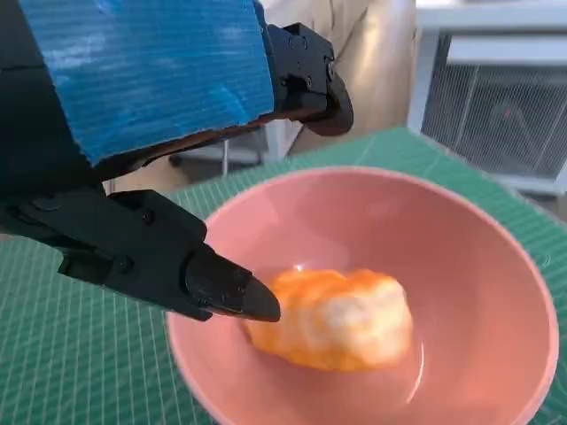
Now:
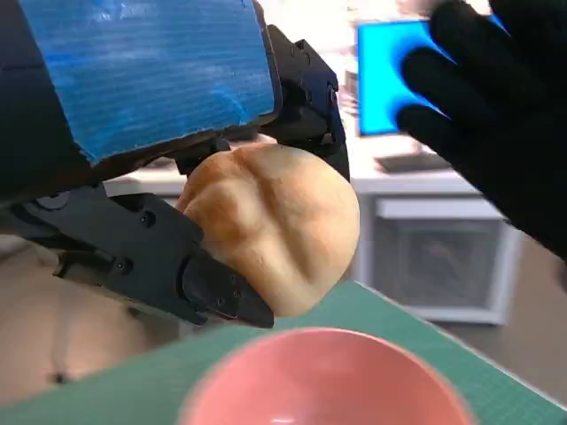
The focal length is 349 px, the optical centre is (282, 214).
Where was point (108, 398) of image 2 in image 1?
hidden
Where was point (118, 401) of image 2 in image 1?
hidden
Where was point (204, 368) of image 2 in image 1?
hidden
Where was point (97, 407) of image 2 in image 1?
hidden
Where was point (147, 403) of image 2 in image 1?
hidden
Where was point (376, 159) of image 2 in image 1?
out of view
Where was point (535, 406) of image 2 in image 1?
out of view
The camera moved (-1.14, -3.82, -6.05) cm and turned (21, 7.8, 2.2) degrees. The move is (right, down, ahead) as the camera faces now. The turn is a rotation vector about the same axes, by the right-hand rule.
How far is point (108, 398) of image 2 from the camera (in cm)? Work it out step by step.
Same point in image 1: hidden, so can't triangulate
Depth ≈ 37.3 cm
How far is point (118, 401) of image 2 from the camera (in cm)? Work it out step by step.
Same point in image 1: hidden, so can't triangulate
Depth ≈ 36.9 cm
